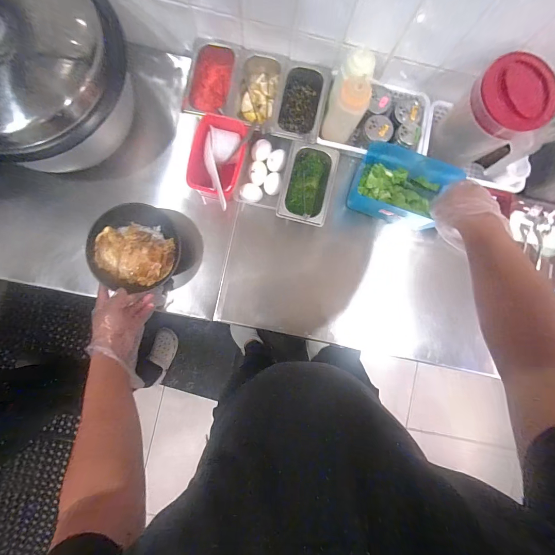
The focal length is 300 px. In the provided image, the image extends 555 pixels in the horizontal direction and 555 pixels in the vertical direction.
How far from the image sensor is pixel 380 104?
0.65 m

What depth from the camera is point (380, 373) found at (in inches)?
65.61

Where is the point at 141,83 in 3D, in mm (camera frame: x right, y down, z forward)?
(-308, -438, 671)

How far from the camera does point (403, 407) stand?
155.5cm

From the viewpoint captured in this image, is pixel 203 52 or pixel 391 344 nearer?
pixel 203 52

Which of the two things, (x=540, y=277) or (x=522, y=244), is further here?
(x=522, y=244)

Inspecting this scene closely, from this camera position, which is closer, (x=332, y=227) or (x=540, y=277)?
(x=540, y=277)

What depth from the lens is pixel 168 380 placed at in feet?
4.69

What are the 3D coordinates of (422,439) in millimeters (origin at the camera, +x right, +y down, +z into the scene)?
(727, 812, 1488)

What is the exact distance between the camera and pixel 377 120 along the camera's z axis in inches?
25.36

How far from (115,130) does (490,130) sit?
786 mm

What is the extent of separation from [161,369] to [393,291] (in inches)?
51.06

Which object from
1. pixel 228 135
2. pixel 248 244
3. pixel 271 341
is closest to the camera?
pixel 228 135

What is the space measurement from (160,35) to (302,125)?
1.235 ft

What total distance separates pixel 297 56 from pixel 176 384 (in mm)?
1390

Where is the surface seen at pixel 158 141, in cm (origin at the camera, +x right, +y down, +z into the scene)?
(-30.2, -34.7, 75.4)

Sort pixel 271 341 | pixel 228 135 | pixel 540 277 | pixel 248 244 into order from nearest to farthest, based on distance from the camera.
pixel 540 277
pixel 228 135
pixel 248 244
pixel 271 341

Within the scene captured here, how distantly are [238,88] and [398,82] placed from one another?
352mm

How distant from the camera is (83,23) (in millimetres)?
546

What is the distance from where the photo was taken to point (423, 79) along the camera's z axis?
0.64m

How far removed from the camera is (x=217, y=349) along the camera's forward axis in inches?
57.48

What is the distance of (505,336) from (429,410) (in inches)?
53.37

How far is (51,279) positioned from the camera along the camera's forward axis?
0.68 m
